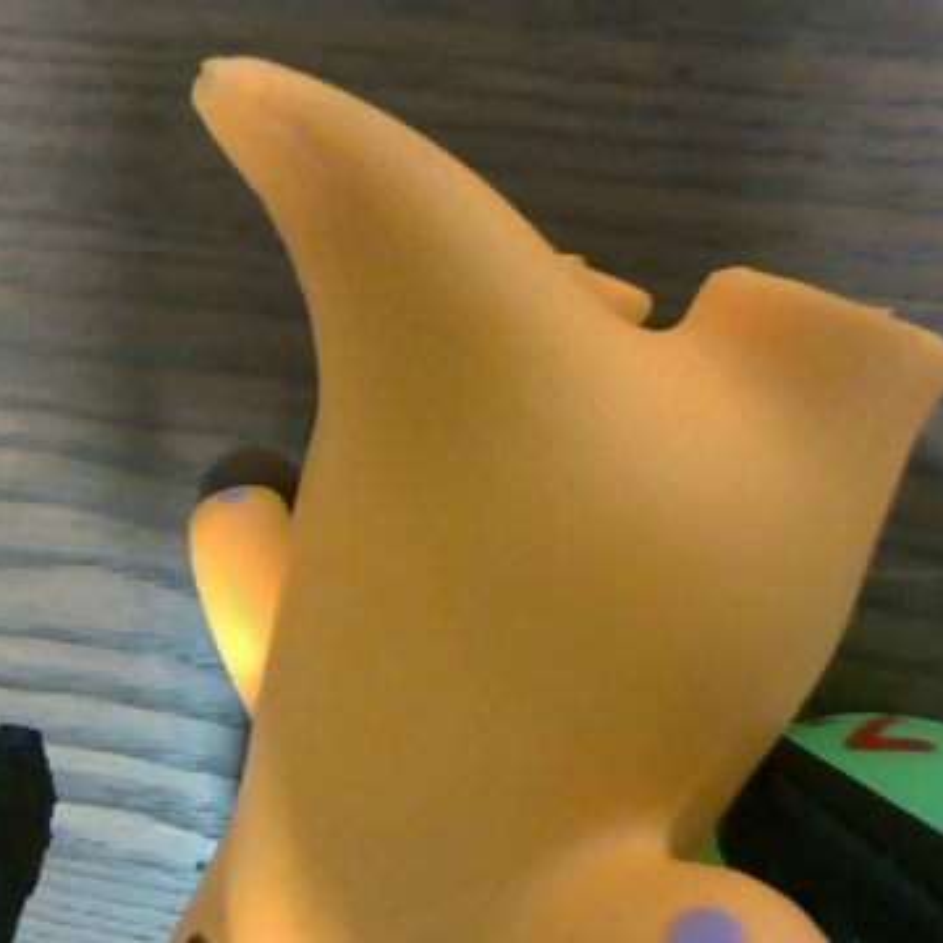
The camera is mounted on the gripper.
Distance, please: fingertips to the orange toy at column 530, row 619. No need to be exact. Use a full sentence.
From the fingertips, the distance to the orange toy comes to 3 centimetres.
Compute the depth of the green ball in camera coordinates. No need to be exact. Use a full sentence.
The distance from the camera to the green ball comes out to 11 centimetres.
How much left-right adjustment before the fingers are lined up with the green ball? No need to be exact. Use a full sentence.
For the fingers to line up with the green ball, the hand should shift 6 centimetres right.
